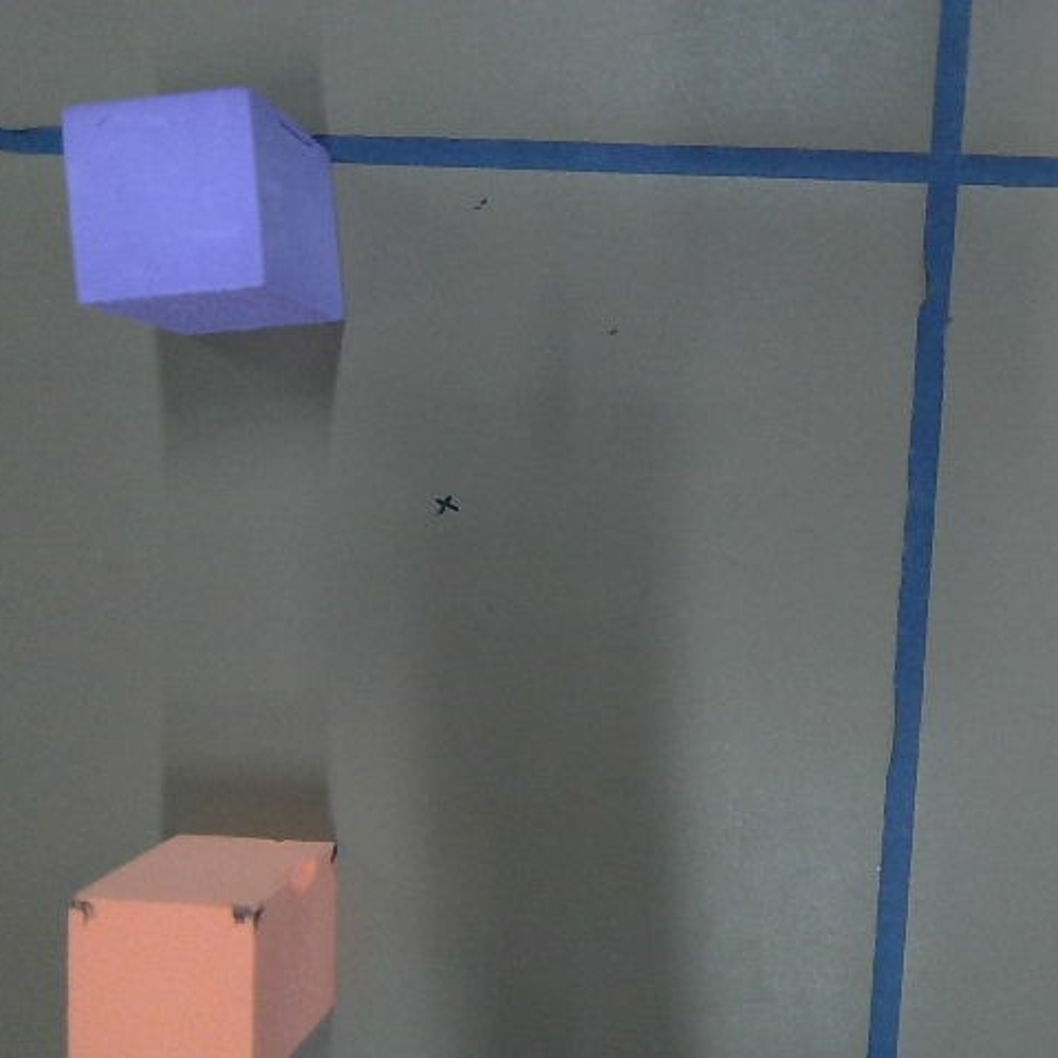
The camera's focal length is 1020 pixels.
If I'm looking through this camera, how far away is the purple block in millimetres? Format: JSON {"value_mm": 304}
distance camera the orange foam cube
Give it in millimetres. Format: JSON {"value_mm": 307}
how wide the purple block is in millimetres? Format: JSON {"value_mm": 81}
